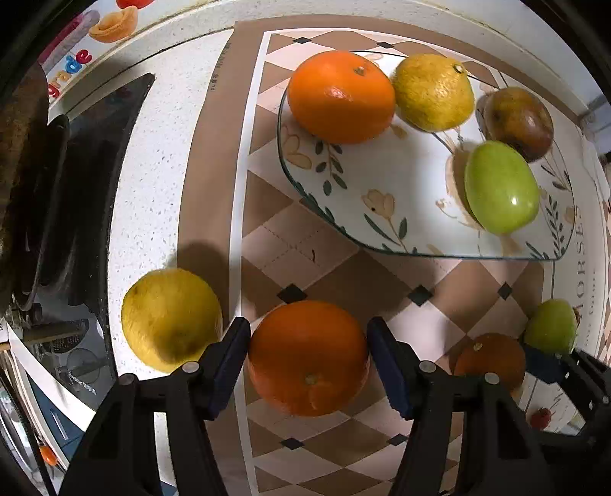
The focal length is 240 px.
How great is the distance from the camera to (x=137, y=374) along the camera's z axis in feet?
0.491

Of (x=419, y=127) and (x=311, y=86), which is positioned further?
(x=419, y=127)

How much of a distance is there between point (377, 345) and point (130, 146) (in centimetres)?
26.3

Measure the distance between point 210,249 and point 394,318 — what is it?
0.131 metres

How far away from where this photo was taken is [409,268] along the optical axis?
0.142 metres

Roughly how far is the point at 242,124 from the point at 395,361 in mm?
181

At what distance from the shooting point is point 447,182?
0.446 ft

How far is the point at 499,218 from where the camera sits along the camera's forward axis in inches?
3.93

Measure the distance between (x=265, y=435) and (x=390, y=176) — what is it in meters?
0.209

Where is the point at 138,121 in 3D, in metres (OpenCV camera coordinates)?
(-0.175, -0.143, 0.162)

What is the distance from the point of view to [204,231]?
0.150 meters

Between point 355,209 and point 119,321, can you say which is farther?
point 119,321

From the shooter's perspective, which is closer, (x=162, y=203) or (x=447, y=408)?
(x=447, y=408)

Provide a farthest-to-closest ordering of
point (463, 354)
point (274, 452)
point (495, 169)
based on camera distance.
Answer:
point (274, 452) → point (463, 354) → point (495, 169)

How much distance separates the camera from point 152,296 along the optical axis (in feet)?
0.320

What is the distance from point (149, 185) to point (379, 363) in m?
0.207

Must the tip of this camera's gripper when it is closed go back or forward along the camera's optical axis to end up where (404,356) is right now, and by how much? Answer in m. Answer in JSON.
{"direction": "back", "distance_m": 0.048}

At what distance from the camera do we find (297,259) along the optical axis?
5.76 inches

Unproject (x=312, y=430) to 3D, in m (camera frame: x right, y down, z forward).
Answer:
(0.004, 0.128, 0.140)

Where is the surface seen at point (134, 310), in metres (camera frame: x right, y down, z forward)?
(-0.087, 0.026, 0.093)

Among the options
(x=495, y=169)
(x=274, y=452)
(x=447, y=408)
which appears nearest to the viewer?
(x=447, y=408)

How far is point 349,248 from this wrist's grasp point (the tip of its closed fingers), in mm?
51

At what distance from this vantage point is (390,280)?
14.3cm

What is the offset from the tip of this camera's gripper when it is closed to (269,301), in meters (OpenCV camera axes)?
(-0.024, -0.008, 0.016)

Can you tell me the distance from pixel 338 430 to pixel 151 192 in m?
0.238

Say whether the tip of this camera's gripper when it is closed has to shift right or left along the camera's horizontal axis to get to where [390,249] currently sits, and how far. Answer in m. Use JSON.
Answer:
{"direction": "right", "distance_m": 0.043}

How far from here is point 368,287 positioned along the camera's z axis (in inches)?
5.64
